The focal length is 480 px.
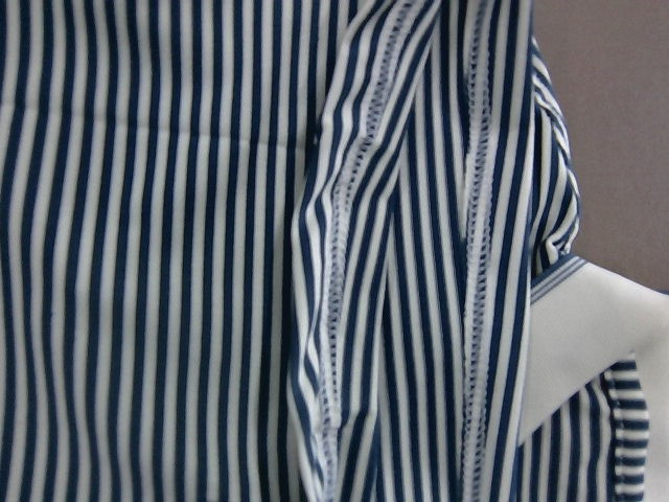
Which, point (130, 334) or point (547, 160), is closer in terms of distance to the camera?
point (130, 334)

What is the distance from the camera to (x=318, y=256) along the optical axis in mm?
156

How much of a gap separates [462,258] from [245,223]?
75 mm

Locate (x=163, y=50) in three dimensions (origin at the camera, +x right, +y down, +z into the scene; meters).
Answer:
(-0.055, -0.064, 0.155)

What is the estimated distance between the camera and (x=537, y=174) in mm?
175

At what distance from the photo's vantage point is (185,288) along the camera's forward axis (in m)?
0.155

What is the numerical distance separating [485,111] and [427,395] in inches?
4.00

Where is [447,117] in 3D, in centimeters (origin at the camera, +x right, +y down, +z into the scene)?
(3.9, -4.6, 17.0)

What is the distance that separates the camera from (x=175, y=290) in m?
0.154

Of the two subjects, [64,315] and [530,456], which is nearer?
[64,315]

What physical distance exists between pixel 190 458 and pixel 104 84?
0.122 metres

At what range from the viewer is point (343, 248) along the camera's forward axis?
0.160 m

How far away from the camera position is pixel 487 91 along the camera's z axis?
17.2 centimetres

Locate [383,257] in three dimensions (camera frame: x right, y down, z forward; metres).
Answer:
(0.016, 0.003, 0.163)

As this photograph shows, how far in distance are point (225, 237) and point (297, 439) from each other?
70mm

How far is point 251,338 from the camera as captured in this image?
159mm

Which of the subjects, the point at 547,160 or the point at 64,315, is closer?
the point at 64,315

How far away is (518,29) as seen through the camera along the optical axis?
17.2 centimetres

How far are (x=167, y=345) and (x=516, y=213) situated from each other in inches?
4.92

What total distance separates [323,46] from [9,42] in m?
0.097

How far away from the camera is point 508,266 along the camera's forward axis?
16.7 centimetres
